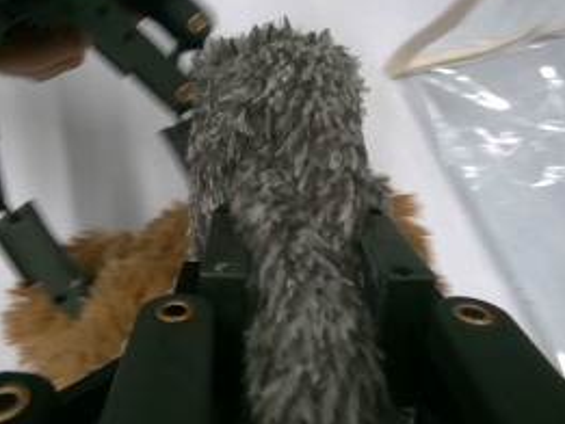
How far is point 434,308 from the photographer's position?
7.2 centimetres

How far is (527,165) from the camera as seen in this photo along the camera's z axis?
10.92 inches

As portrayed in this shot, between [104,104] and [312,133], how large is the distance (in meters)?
0.211

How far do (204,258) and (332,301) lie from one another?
22 mm

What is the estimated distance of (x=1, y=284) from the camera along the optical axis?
8.48 inches

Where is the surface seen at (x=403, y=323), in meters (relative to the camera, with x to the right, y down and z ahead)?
(0.018, 0.017, 0.073)

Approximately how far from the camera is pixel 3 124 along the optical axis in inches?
9.96

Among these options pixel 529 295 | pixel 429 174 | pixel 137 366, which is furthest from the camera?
pixel 429 174

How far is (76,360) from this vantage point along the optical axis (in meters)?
0.130

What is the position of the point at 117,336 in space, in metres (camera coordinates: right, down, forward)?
(-0.047, 0.035, 0.131)

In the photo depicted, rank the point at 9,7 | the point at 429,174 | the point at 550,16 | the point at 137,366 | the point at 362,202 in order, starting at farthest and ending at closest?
the point at 550,16 > the point at 429,174 > the point at 9,7 > the point at 362,202 > the point at 137,366

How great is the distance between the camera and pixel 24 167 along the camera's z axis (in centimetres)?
24.3

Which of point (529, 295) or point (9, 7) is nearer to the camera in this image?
point (9, 7)

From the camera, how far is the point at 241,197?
0.293 feet

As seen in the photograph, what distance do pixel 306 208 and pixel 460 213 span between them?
0.195 meters

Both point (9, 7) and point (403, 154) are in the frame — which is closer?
point (9, 7)

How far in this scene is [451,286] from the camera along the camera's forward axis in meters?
0.240

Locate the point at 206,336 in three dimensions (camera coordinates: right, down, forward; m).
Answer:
(-0.010, 0.017, 0.064)

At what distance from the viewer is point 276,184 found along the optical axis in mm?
89

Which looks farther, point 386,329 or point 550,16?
point 550,16

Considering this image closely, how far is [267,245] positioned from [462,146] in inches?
9.05

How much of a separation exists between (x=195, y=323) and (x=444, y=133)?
0.815ft
